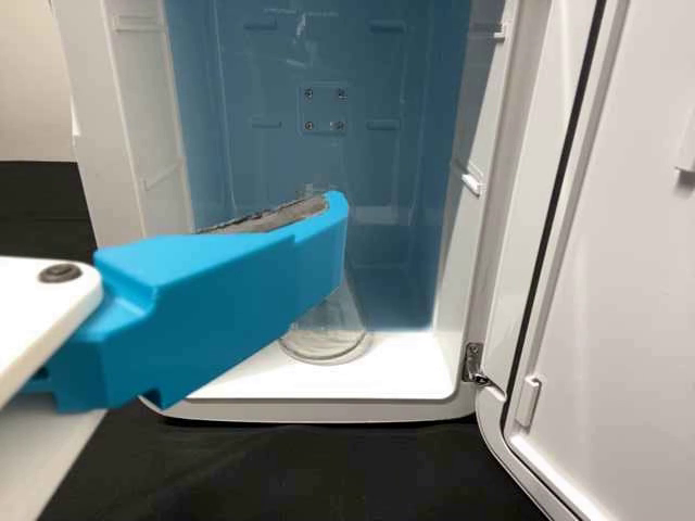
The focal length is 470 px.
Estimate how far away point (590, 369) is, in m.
0.253
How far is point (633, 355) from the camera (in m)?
0.228
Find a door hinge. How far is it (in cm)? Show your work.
Location: (474, 375)
Opposite edges: (476, 342), (476, 384)
Apparent span = 384 - 342 = 42 px
Actual span ≈ 2.9 cm
Distance = focal length * actual span / apparent span = 470 * 2.9 / 42 = 32.5 cm
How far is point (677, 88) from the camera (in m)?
0.193
